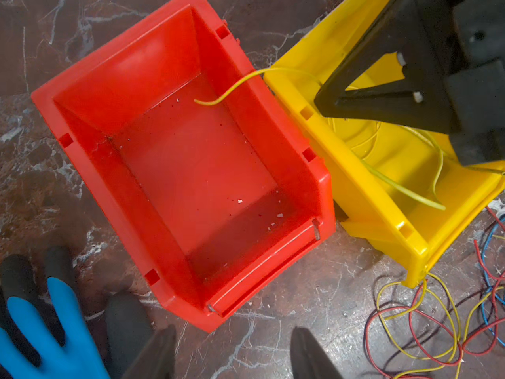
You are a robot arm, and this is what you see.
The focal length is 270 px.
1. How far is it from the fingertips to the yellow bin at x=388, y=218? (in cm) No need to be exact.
12
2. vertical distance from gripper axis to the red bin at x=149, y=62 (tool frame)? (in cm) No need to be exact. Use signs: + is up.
8
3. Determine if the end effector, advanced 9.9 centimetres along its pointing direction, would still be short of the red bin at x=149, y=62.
yes
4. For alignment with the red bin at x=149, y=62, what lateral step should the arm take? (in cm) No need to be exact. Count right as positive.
-6
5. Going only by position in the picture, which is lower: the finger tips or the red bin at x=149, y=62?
the finger tips
